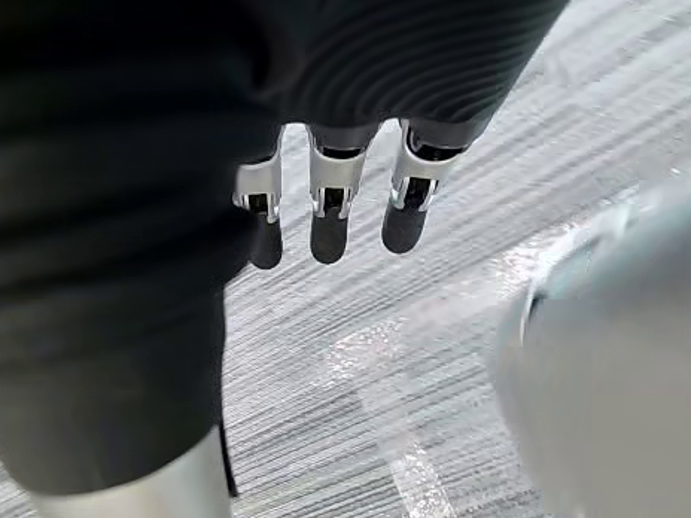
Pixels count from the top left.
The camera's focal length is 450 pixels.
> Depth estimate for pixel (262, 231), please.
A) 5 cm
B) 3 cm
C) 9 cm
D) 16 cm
D
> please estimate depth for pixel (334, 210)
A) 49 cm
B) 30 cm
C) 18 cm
C
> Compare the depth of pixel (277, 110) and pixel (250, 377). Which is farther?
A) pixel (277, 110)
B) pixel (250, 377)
B
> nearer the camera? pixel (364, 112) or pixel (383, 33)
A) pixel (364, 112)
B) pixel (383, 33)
B
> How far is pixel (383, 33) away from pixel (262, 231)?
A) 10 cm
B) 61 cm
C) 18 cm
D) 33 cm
A
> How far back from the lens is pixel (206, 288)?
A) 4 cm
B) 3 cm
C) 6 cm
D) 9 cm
C
